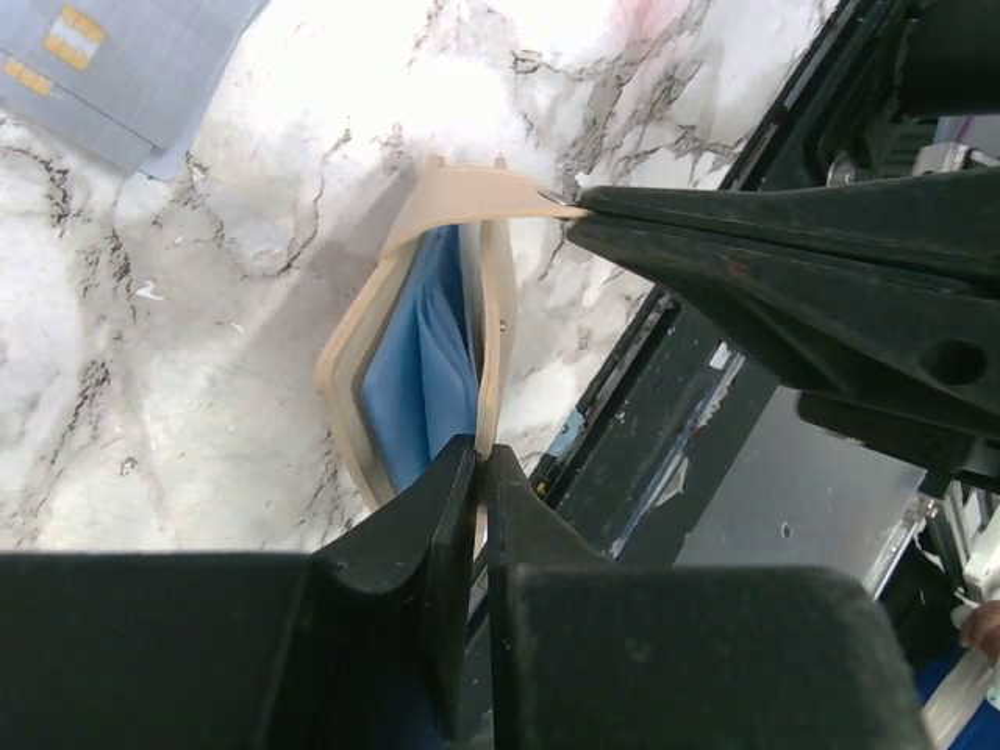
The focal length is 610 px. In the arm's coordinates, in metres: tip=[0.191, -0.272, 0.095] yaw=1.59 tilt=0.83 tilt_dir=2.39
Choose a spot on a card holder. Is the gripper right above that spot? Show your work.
Card holder: at (411, 367)
Spot straight below the gripper: (342, 377)
Gap right in the image ≈ -0.009 m, after correcting for the viewing angle (in raw pixels, the point is right of the landing spot)
Gap up in the image ≈ 0.021 m
Image right, in the arm's axes = (cos(yaw), sin(yaw)) = (cos(1.59), sin(1.59)) = (-0.019, 1.000)
Image up, in the arm's axes = (-sin(yaw), cos(yaw)) = (-1.000, -0.019)
Move = gap right × image right + gap up × image up = -0.009 × (-0.019, 1.000) + 0.021 × (-1.000, -0.019) = (-0.021, -0.009) m
New position = tip + move = (0.191, -0.272) + (-0.021, -0.009) = (0.170, -0.281) m
Distance to move = √((-0.021)² + (-0.009)²) = 0.023 m
Lined up (within 0.02 m)? 0.023 ≥ 0.02, so no
